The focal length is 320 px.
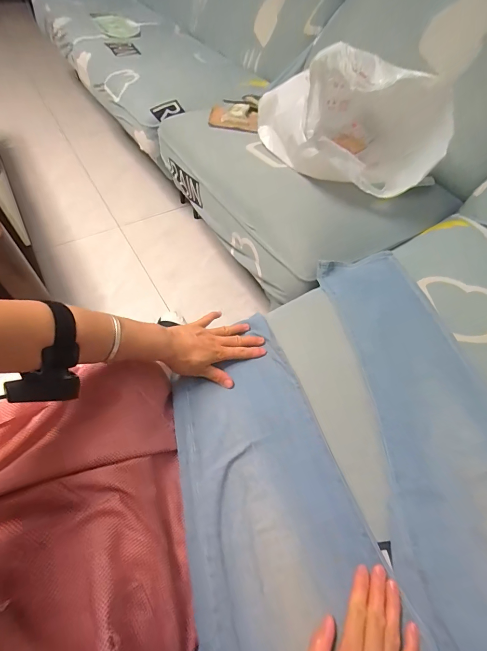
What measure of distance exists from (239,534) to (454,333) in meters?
0.495

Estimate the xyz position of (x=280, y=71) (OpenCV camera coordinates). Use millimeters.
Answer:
(144, -975, 1244)

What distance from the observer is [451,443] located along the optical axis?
1.540ft

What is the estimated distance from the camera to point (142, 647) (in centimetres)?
31.1

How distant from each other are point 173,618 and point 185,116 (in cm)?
119.5

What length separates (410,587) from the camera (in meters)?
0.378

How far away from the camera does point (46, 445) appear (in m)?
0.373

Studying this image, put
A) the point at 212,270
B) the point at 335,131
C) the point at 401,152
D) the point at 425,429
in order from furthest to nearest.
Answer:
the point at 212,270
the point at 335,131
the point at 401,152
the point at 425,429

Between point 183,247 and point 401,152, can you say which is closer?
point 401,152

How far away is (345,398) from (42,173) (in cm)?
162.2

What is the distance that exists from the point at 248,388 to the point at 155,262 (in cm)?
86.2

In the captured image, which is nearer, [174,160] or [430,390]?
[430,390]

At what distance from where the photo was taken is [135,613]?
0.322 m

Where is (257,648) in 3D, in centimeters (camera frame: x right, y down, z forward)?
(1.5, 34.7, 34.8)

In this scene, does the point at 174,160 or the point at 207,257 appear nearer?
the point at 174,160

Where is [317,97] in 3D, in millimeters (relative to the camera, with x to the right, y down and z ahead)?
(141, -431, 612)

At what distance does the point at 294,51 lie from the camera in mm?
1200

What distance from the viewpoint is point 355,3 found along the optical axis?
3.291 ft

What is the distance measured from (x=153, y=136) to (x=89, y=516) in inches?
44.73

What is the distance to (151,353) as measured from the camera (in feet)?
1.424

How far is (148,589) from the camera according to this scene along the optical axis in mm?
341

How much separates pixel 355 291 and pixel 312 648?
0.513 metres

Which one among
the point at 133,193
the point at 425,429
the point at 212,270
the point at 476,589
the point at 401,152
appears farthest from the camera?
the point at 133,193
